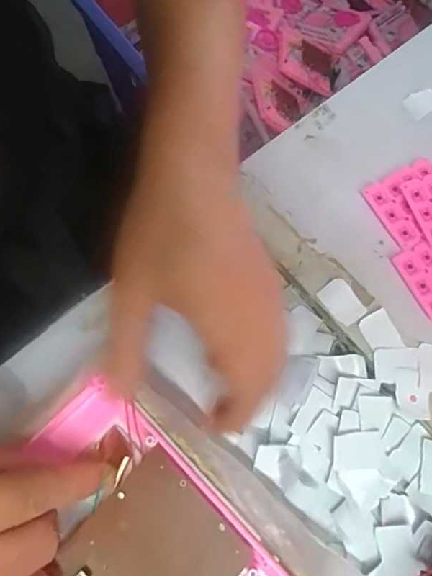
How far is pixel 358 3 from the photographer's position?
105.1 centimetres

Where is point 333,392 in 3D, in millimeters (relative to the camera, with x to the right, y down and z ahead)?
(74, 63, 304)

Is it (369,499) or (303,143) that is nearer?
(369,499)

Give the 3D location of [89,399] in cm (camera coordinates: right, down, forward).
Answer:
(-6.7, 5.9, 28.6)

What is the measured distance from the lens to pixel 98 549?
0.27 meters

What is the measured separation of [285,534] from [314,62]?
0.88 meters

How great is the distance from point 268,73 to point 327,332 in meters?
0.66

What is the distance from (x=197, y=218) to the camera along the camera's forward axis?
0.757 ft

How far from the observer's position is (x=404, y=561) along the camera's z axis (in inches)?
11.06

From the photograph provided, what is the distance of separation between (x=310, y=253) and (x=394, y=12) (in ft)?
3.29

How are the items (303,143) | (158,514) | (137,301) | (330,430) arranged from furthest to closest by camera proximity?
1. (303,143)
2. (330,430)
3. (158,514)
4. (137,301)

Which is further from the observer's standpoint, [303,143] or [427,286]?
[303,143]

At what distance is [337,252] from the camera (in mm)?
320

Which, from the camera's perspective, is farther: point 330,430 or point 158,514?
point 330,430

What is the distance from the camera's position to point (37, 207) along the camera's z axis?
0.34 metres

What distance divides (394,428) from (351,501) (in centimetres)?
4.8

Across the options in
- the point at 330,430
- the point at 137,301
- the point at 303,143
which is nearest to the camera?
the point at 137,301

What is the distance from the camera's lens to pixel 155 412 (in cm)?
27.9

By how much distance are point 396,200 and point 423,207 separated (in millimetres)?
18

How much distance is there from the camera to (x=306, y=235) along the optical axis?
324 millimetres

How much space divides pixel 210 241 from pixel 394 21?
3.440 feet

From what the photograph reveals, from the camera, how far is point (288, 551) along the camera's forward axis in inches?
10.37

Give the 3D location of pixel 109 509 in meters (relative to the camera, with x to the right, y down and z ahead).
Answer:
(-0.052, 0.111, 0.272)
